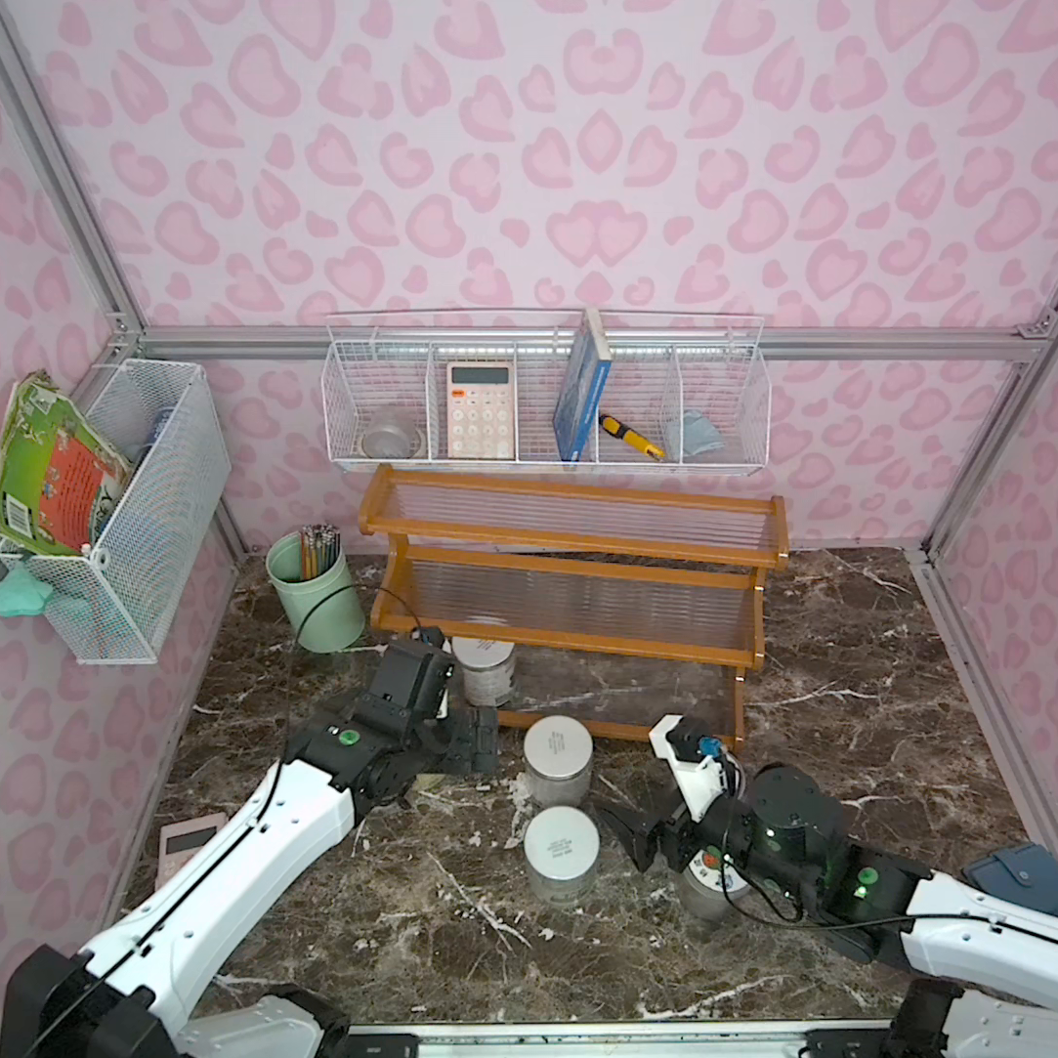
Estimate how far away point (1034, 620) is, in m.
1.047
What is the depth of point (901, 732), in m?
1.008
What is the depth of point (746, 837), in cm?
64.2
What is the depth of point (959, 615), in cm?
119.5
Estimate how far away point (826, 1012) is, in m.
0.786
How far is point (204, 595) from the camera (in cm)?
118.8
